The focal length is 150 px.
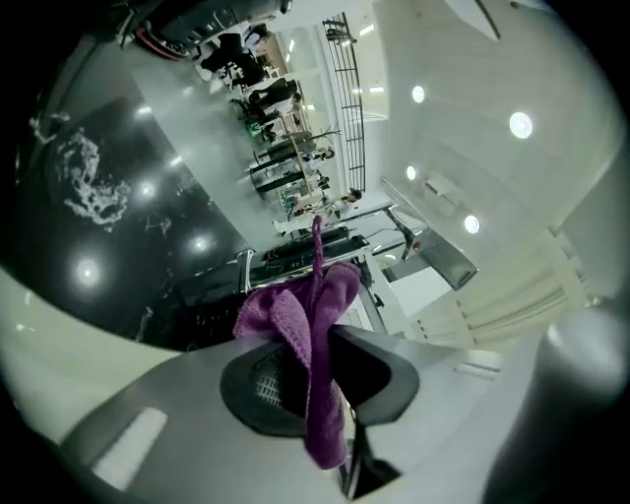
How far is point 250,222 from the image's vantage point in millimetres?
1639

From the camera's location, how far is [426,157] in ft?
12.559

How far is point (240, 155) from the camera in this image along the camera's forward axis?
5.739ft

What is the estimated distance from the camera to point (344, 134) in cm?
429.3

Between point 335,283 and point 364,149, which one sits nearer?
point 335,283

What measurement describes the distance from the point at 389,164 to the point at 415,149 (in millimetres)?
1475

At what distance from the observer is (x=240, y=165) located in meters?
1.678

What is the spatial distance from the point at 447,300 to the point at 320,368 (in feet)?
10.512

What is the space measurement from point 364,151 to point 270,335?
6545mm

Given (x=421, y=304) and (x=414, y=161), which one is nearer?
(x=421, y=304)

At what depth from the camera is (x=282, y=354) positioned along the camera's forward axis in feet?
0.249

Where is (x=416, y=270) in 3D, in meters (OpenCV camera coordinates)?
(3.624, 0.578, 4.573)

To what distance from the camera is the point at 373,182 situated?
20.161 ft

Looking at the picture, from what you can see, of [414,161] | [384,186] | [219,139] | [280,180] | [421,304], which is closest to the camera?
[219,139]

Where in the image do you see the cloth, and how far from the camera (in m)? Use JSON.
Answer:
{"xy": [297, 318], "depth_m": 0.093}

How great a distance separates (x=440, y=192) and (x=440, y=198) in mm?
540

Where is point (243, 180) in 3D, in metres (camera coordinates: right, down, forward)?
(-0.878, -0.930, 1.687)

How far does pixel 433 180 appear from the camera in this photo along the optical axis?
3.860m
